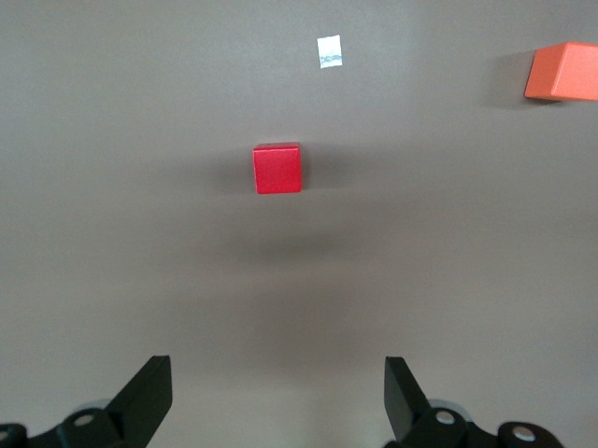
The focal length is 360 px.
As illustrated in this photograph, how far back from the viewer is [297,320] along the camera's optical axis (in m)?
0.499

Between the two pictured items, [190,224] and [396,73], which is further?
[190,224]

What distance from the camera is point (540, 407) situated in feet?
1.821

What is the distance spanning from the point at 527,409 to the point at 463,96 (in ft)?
1.593

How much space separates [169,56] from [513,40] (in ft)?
1.209

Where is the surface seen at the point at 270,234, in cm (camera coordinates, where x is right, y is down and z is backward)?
(-4.0, 0.8, -45.7)

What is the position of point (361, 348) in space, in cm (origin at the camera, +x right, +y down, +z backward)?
(8.4, 17.2, -51.6)

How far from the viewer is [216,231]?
454 mm

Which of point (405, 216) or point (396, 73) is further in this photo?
point (405, 216)

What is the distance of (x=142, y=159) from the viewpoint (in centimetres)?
42.4

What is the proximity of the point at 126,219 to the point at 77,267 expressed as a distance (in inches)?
3.95

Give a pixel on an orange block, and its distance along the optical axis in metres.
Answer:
[563, 71], 0.352 metres

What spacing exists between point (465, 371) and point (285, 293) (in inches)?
11.61

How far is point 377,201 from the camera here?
17.43 inches

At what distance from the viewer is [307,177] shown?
432 millimetres

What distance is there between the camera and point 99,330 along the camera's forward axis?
1.650ft

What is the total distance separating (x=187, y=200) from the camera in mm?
441

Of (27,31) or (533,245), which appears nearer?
(27,31)
